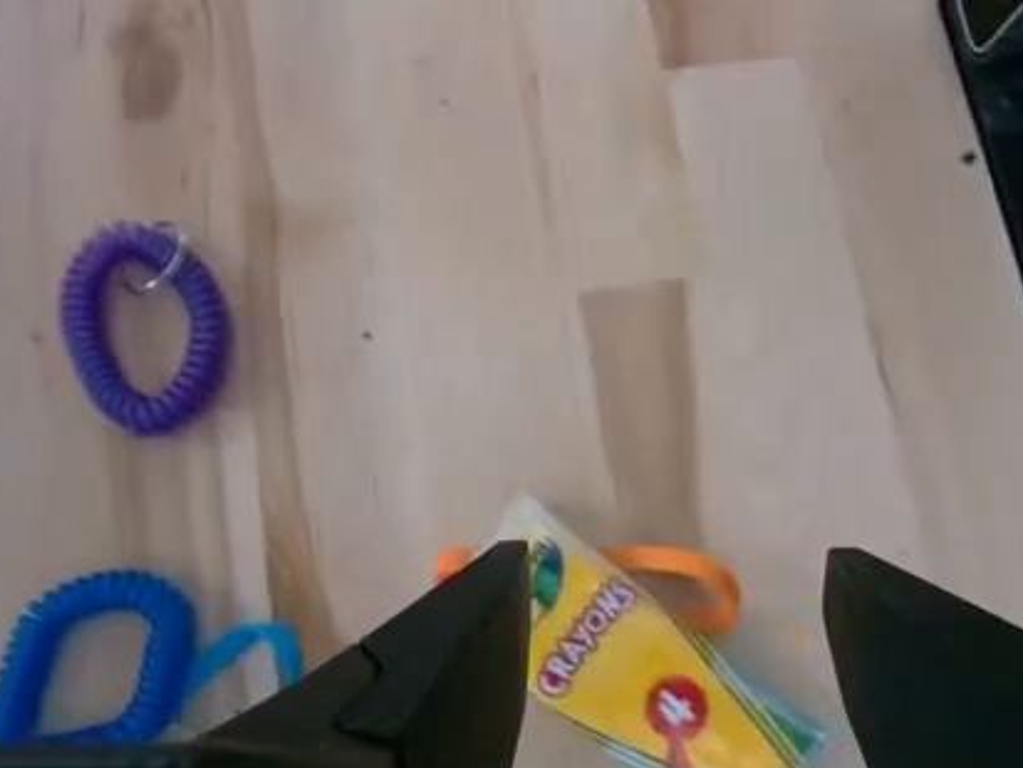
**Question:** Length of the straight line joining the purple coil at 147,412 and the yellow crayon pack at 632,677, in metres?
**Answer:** 0.146 m

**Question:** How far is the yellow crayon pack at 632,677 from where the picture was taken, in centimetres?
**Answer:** 19.6 cm

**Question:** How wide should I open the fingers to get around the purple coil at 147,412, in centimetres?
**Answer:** 4.3 cm

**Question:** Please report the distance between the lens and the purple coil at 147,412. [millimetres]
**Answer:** 213 mm

